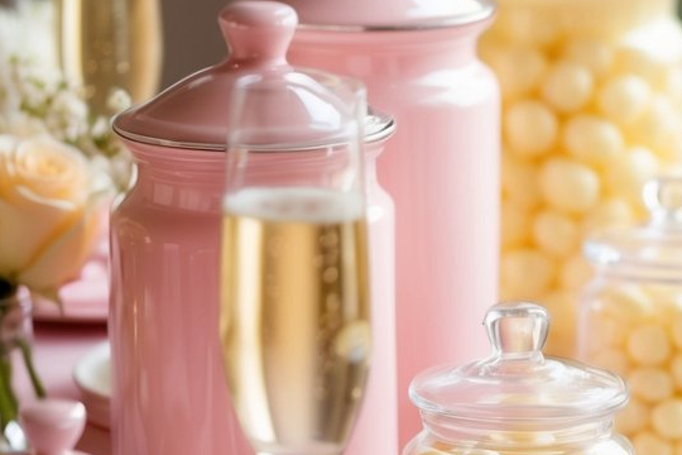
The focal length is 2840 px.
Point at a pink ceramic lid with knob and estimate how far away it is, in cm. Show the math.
Pixel: (216, 85)
Endpoints: (121, 137), (296, 27)
Apparent size = √((296 - 121)² + (137 - 27)²) = 207 px
True size ≈ 7.3 cm
Distance from the camera = focal length × true size / apparent size = 2840 × 7.3 / 207 = 100.2 cm
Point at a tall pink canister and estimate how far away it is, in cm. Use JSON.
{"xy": [192, 369], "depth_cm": 100.2}
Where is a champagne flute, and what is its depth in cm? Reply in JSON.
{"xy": [296, 383], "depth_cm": 86.8}
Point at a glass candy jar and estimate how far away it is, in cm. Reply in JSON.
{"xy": [577, 85], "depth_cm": 127.9}
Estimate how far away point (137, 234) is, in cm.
100.7
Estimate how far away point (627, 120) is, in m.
1.288
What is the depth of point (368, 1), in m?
1.121
